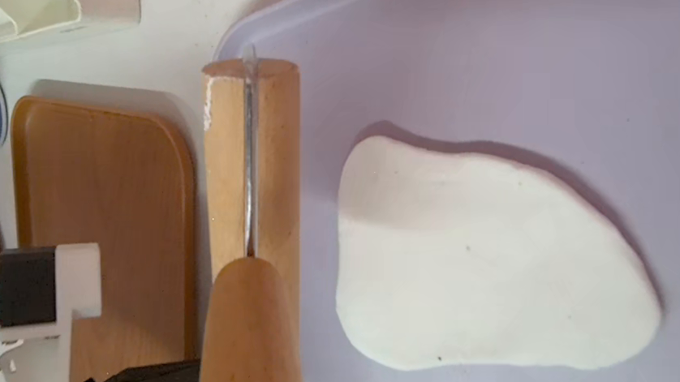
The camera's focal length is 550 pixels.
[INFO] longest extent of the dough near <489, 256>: 12.1 cm
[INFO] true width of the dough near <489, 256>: 7.8 cm
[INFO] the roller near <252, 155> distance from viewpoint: 15.4 cm
